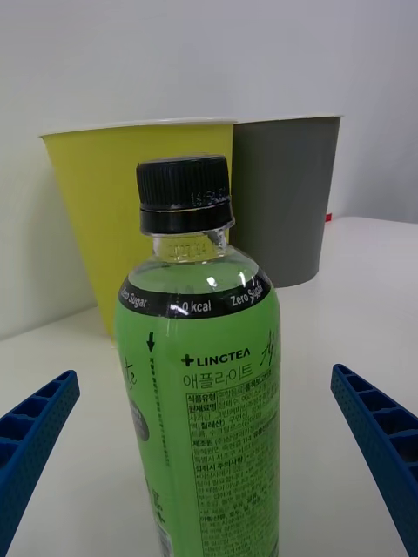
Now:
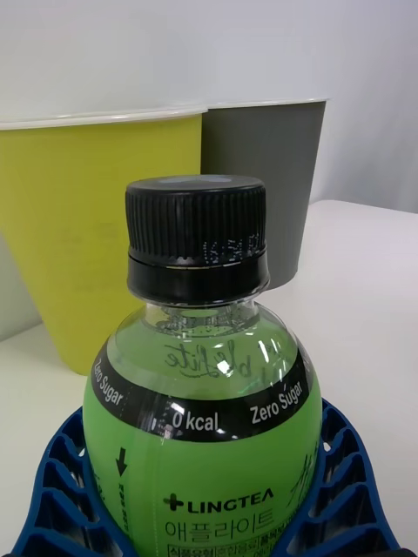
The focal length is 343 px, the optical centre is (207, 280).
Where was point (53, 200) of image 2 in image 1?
[116, 186]
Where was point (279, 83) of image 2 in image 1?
[302, 108]
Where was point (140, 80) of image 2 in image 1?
[181, 105]
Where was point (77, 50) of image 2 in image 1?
[132, 80]
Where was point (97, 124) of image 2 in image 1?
[154, 126]
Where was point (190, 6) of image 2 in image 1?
[224, 46]
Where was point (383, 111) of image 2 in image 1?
[404, 136]
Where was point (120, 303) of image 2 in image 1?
hidden
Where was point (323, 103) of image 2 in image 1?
[337, 118]
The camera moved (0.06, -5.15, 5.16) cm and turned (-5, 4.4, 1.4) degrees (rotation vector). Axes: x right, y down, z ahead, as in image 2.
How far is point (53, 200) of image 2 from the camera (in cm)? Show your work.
Match in image 1: (116, 186)
Lens distortion: small
With the camera's turn undone = (116, 186) rotated by (5, -4.4, -1.4) degrees = (81, 153)
Shift in y = 153 - 200 = -47 px
Pixels from centre = 153 - 280 = -127 px
Depth = (focal length * move down - pixels from centre * move ahead) / shift = (343 * (-5.15) - (-127) * 5.16) / (-47) = (-1766.45 - (-655.32)) / (-47) = -1111.13 / (-47) = 23.6 cm
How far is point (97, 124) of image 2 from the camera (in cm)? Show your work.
Match in image 1: (154, 126)
Lens distortion: small
With the camera's turn undone = (154, 126) rotated by (5, -4.4, -1.4) degrees = (119, 87)
Shift in y = 87 - 124 = -37 px
Pixels from centre = 87 - 280 = -193 px
Depth = (focal length * move down - pixels from centre * move ahead) / shift = (343 * (-5.15) - (-193) * 5.16) / (-37) = (-1766.45 - (-995.88)) / (-37) = -770.57 / (-37) = 20.8 cm
